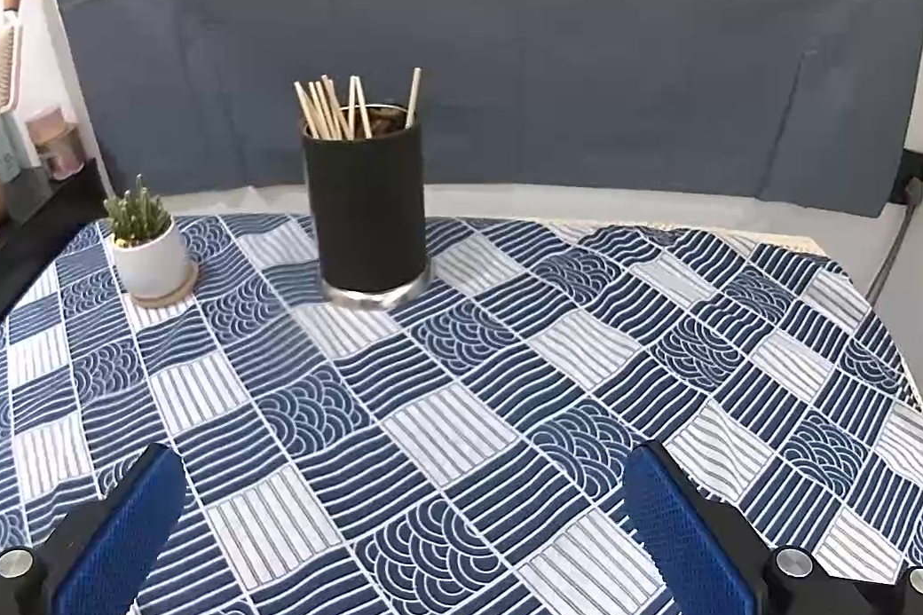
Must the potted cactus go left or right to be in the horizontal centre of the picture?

Right.

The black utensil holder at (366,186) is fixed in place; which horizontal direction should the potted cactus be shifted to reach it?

Right.

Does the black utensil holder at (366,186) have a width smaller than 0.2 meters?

Yes.

